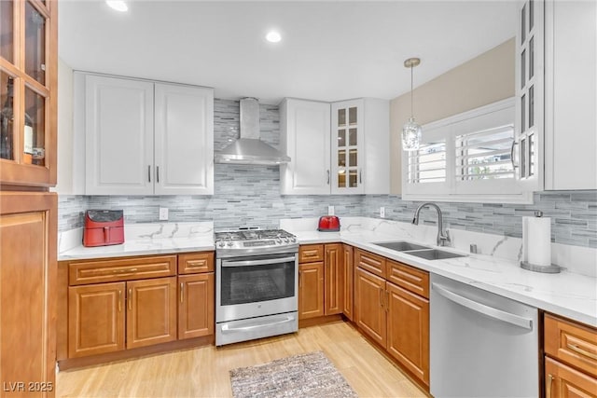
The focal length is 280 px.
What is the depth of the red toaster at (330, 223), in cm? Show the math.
Opposite edges: (317, 223), (340, 223)
Real span ≈ 26.4 cm
Span in the image = 340 - 317 = 23 px
Depth = focal length × real span / span in the image = 280 × 26.4 / 23 = 321.4 cm
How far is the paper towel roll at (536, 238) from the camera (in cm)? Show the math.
Opposite edges: (537, 217), (536, 265)
Real span ≈ 28.2 cm
Span in the image = √((537 - 536)² + (265 - 217)²) = 48 px
Depth = focal length × real span / span in the image = 280 × 28.2 / 48 = 164.5 cm
